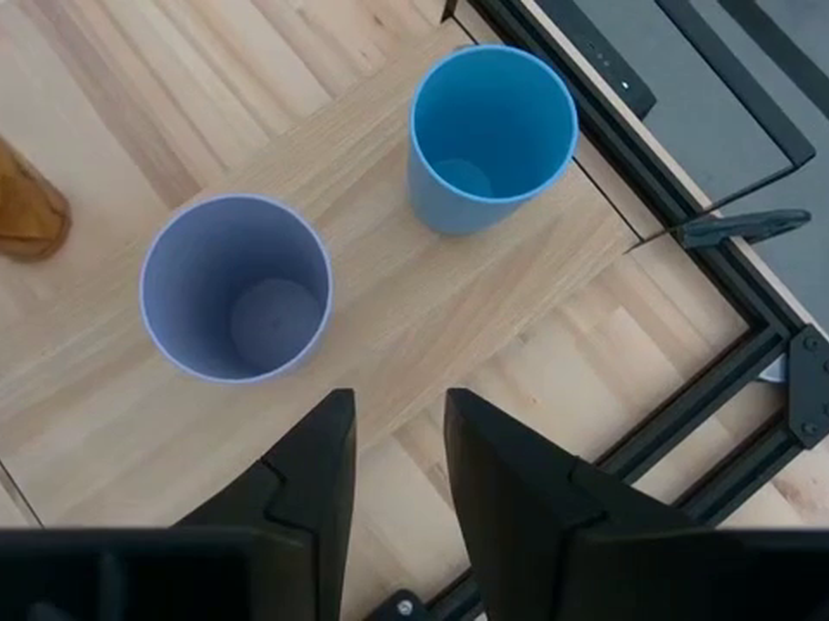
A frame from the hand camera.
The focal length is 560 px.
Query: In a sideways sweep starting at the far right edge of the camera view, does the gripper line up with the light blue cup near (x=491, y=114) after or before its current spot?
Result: before
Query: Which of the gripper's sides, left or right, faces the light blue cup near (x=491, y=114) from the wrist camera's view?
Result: right
